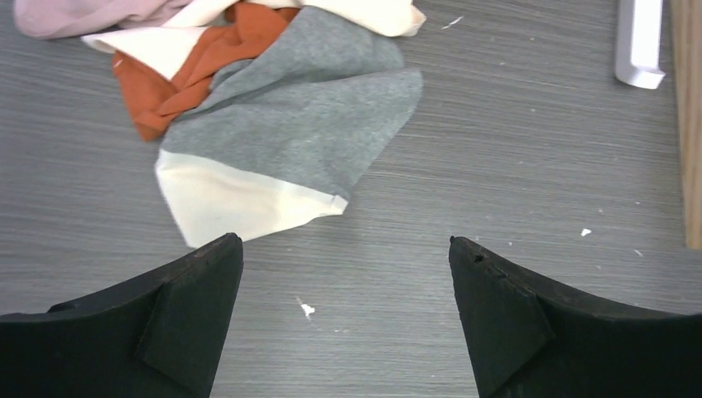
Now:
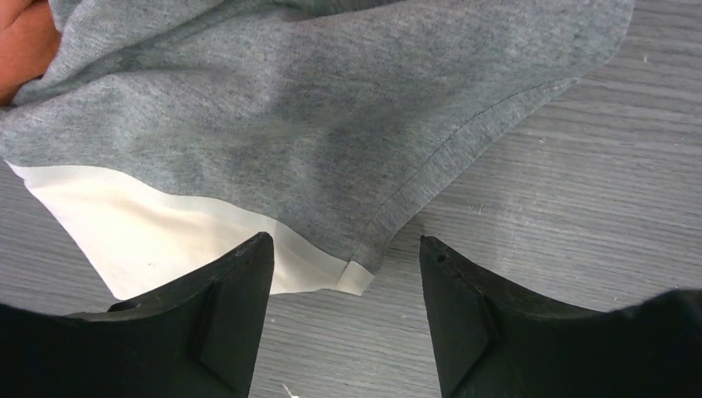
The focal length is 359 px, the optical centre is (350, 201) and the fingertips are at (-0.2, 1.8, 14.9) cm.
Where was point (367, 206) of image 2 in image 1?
[339, 171]
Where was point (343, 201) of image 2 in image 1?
[329, 166]
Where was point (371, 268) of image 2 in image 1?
[345, 198]
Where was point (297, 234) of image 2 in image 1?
[305, 187]
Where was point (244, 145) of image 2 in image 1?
[280, 143]
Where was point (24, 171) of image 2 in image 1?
[167, 155]
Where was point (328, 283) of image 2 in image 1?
[324, 211]
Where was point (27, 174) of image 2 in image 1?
[167, 158]
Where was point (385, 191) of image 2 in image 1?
[346, 164]
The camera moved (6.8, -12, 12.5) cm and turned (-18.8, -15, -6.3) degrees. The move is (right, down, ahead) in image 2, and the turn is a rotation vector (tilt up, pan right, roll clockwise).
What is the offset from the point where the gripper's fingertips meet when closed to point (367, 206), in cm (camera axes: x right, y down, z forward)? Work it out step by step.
Same point in image 1: (339, 171)
Lens distortion: small
Corrected for the turn = (339, 171) rotated by (18.8, 15, 6.3) degrees = (449, 45)
Parallax in y = 45 - 206 = -161 px
Pixels from centre = 45 - 201 = -156 px
Depth = (focal length · move down - pixels from centre · move ahead) / parallax = (359 · (-12) - (-156) · 12.5) / (-161) = (-4308 - (-1950)) / (-161) = -2358 / (-161) = 14.6 cm
Right of the camera = (x - centre x) · depth / focal length = (367 - 350) · 14.6 / 359 = 0.7 cm
Down from the camera = (y - centre y) · depth / focal length = (206 - 201) · 14.6 / 359 = 0.2 cm
From the fingertips = (right, down, depth) - fingertips = (0.7, 0.2, 14.6) - (-0.2, 1.8, 14.9) = (0.9, -1.6, -0.3) cm
Between the fingers? maybe
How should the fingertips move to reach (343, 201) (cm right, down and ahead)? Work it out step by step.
Same point in image 1: (329, 166)
Lens distortion: small
Corrected for the turn = (329, 166) rotated by (18.8, 15, 6.3) degrees = (439, 39)
Parallax in y = 39 - 201 = -162 px
Pixels from centre = 39 - 201 = -162 px
Depth = (focal length · move down - pixels from centre · move ahead) / parallax = (359 · (-12) - (-162) · 12.5) / (-162) = (-4308 - (-2025)) / (-162) = -2283 / (-162) = 14.1 cm
Right of the camera = (x - centre x) · depth / focal length = (343 - 350) · 14.1 / 359 = -0.3 cm
Down from the camera = (y - centre y) · depth / focal length = (201 - 201) · 14.1 / 359 = 0.0 cm
From the fingertips = (right, down, depth) - fingertips = (-0.3, 0.0, 14.1) - (-0.2, 1.8, 14.9) = (-0.1, -1.8, -0.8) cm
Between the fingers? maybe
